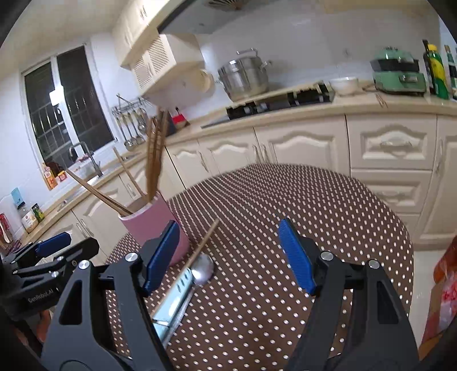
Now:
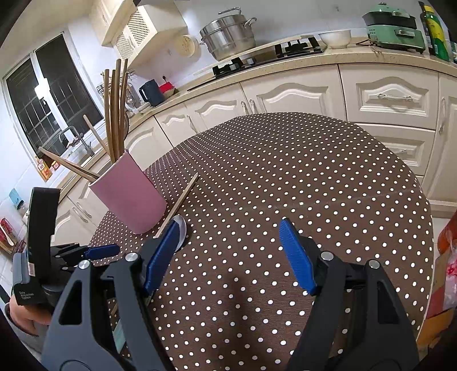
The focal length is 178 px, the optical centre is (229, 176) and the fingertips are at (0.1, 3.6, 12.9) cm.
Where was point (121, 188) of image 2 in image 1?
[153, 226]
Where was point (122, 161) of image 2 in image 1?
[157, 203]
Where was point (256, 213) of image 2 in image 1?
[274, 256]
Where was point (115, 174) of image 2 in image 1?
[149, 214]
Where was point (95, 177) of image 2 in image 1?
[125, 211]
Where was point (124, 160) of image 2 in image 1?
[159, 202]
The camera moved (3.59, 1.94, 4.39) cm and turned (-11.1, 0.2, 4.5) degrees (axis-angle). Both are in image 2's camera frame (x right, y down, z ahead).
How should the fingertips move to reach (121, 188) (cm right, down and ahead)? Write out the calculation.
In image 1: (153, 226)
Lens distortion: too large to triangulate
Depth: about 19.9 cm
Right of the camera: about -14.0 cm
Down from the camera: about 1.5 cm
From the fingertips = (right, down, depth) - fingertips = (-14.0, 1.5, 19.9) - (0.1, 3.6, 12.9) = (-14.1, -2.1, 7.0) cm
Would closing now pinch that exact spot? no
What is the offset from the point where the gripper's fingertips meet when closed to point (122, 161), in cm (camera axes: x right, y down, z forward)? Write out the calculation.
In image 1: (157, 203)
Lens distortion: too large to triangulate
Depth: about 19.9 cm
Right of the camera: about -13.8 cm
Down from the camera: about -2.0 cm
From the fingertips = (right, down, depth) - fingertips = (-13.8, -2.0, 19.9) - (0.1, 3.6, 12.9) = (-13.9, -5.6, 7.0) cm
Would closing now pinch that exact spot? no
